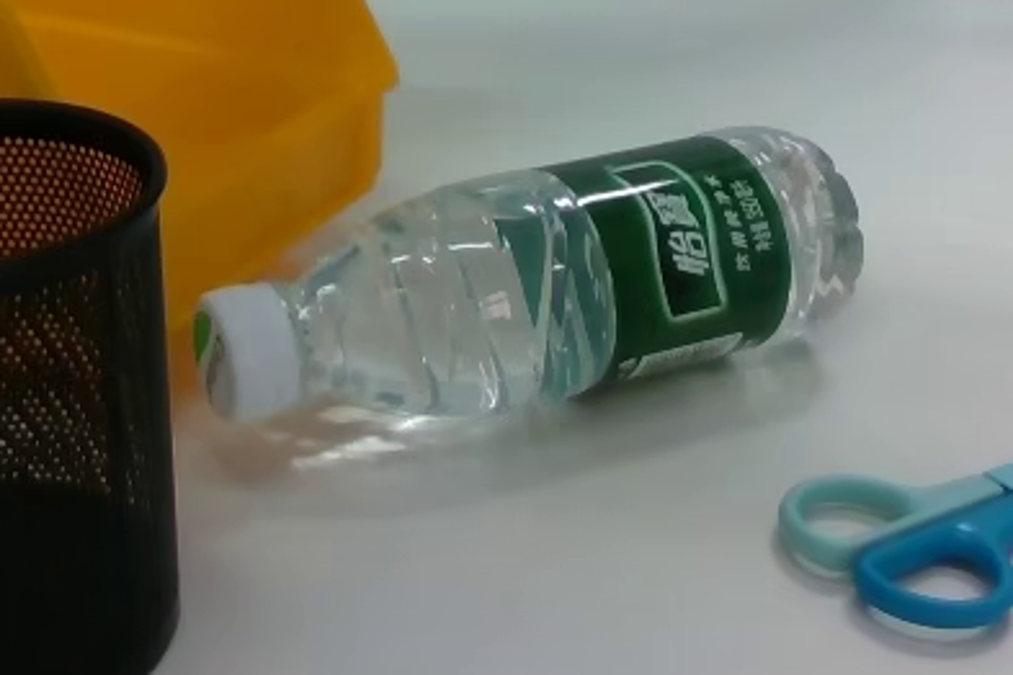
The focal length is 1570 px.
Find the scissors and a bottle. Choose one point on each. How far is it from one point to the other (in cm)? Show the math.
Scissors: at (973, 521), depth ≈ 35.1 cm
Bottle: at (509, 289), depth ≈ 39.0 cm
Gap across the image ≈ 10.8 cm
Depth gap = 39.0 - 35.1 = 3.9 cm
Straight-line distance = sqrt(gap across the image^2 + depth gap^2) = sqrt(10.8^2 + 3.9^2) = 11.5 cm
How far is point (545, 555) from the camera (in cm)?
35.8
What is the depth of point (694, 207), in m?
0.40
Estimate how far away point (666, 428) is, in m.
0.41
